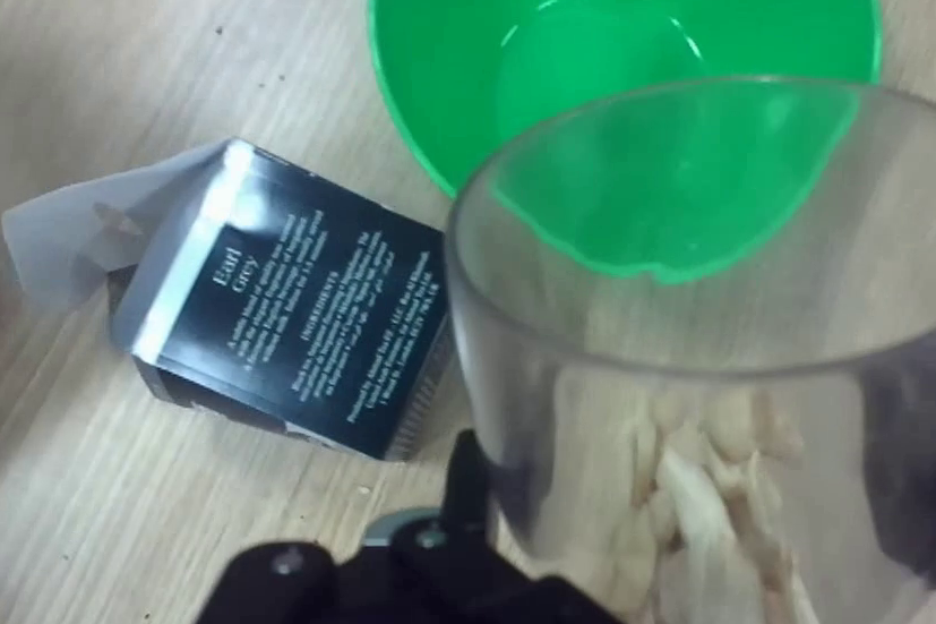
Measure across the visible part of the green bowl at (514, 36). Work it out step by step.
True size ≈ 15.4 cm
Opposite edges: (377, 73), (877, 73)
Apparent size = 877 − 377 = 500 px
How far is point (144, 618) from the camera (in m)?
0.293
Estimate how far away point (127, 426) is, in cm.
29.9
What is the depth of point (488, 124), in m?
0.307
